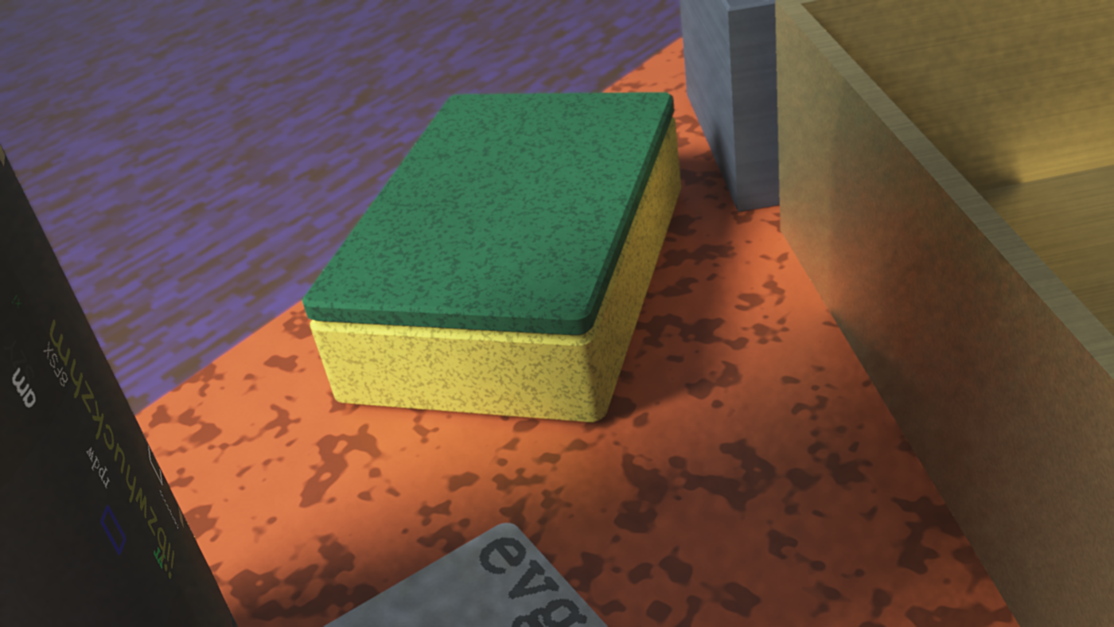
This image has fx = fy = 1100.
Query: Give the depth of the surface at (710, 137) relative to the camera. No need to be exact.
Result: 34 cm
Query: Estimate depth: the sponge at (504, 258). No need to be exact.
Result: 26 cm
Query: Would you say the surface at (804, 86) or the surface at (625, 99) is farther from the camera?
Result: The surface at (625, 99)
